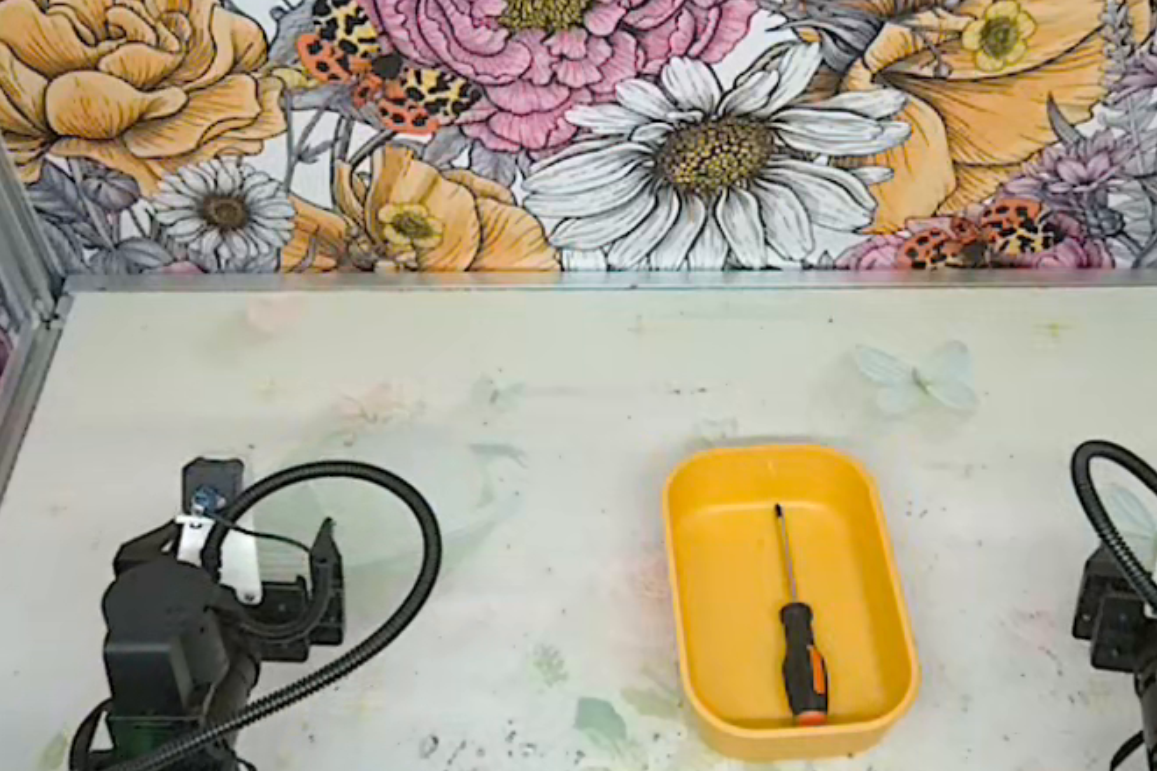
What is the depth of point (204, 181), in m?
1.195
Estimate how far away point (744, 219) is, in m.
1.236
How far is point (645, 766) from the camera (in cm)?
93.6
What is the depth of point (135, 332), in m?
1.200
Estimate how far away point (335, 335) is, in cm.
122.0
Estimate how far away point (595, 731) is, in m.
0.951
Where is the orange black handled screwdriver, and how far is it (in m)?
(807, 682), 0.945 m
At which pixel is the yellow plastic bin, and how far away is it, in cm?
(845, 544), 105.6 cm
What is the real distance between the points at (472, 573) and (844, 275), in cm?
49.1
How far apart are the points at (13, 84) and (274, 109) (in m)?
0.213
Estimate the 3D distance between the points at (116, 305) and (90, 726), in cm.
61.7
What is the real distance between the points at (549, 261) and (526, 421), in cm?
20.2
